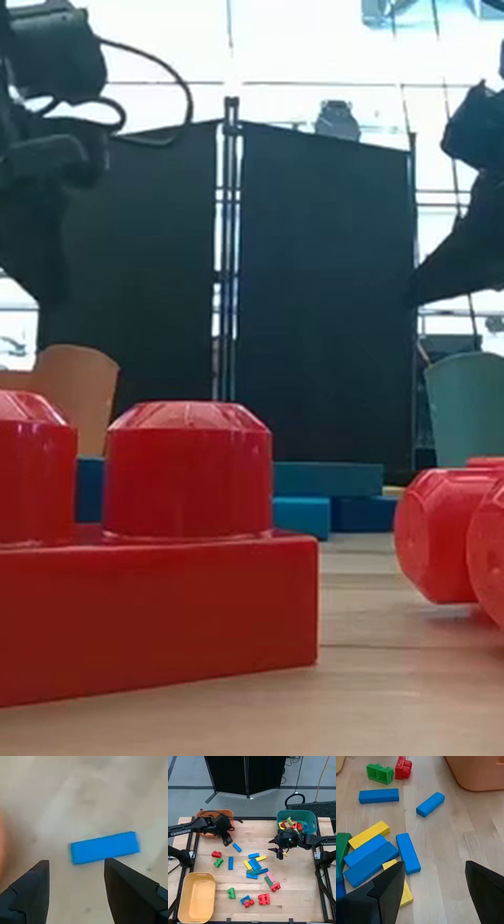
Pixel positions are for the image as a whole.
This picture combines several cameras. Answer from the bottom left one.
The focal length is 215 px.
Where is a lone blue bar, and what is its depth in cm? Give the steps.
Position in the image: (104, 847)
Opposite edges: (70, 854), (138, 841)
Apparent span = √((138 − 70)² + (854 − 841)²) = 69 px
Real span ≈ 7.6 cm
Depth = focal length × real span / apparent span = 215 × 7.6 / 69 = 23.7 cm
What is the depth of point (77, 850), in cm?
23.5
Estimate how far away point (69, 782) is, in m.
0.26
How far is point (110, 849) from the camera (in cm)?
23.6
